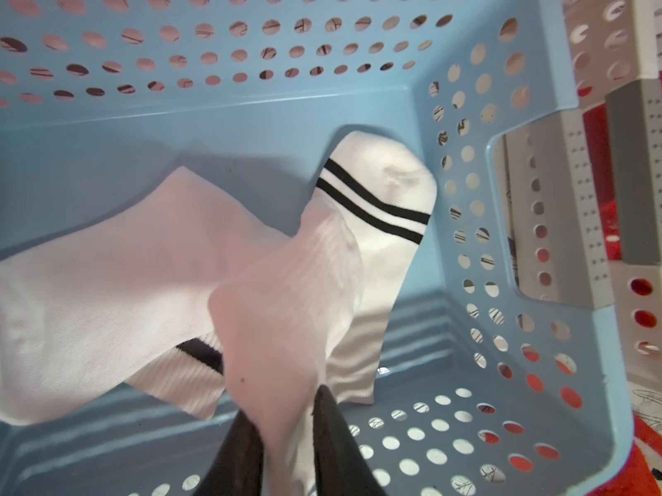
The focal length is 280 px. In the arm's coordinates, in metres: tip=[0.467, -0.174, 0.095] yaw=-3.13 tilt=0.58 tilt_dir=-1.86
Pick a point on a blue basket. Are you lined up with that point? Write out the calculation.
Blue basket: pixel (52, 149)
Going straight down, the gripper lands at: (291, 400)
Offset right in the picture ≈ -0.121 m
Offset up in the picture ≈ 0.105 m
Picture right, in the arm's axes = (cos(yaw), sin(yaw)) = (cos(-3.13), sin(-3.13)) = (-1.000, -0.012)
Picture up, in the arm's axes = (-sin(yaw), cos(yaw)) = (0.012, -1.000)
Move = offset right × picture right + offset up × picture up = -0.121 × (-1.000, -0.012) + 0.105 × (0.012, -1.000) = (0.122, -0.104) m
Goal = tip + move = (0.467, -0.174) + (0.122, -0.104) = (0.589, -0.278) m
Distance to move = √(0.122² + (-0.104)²) = 0.160 m
Lined up (within 0.02 m)? 0.160 ≥ 0.02, so no
